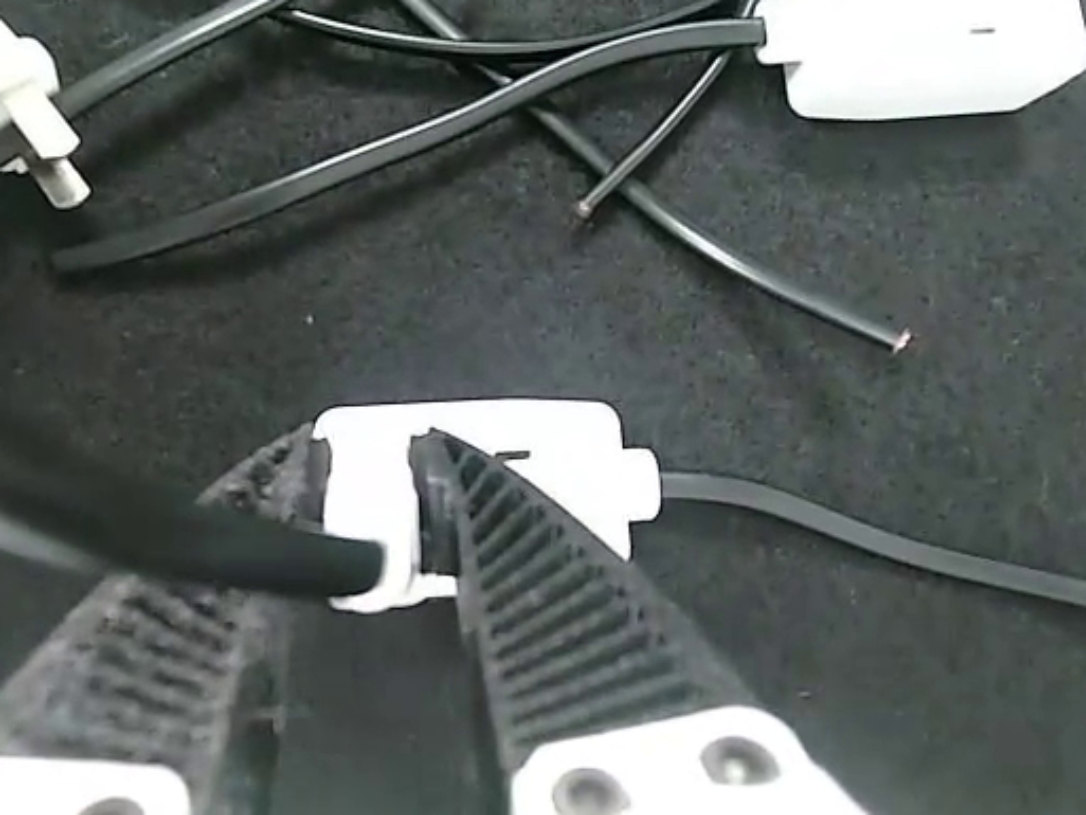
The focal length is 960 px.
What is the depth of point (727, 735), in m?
0.080
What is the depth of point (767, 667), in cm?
16.7
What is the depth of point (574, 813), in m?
0.076
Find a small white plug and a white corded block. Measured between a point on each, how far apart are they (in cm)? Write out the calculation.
Small white plug: at (3, 75), depth ≈ 15.0 cm
White corded block: at (949, 17), depth ≈ 16.8 cm
Offset across the image ≈ 15.7 cm
Depth offset = 16.8 - 15.0 = 1.8 cm
Total distance = √(offset across the image² + depth offset²) = √(15.7² + 1.8²) = 15.8 cm
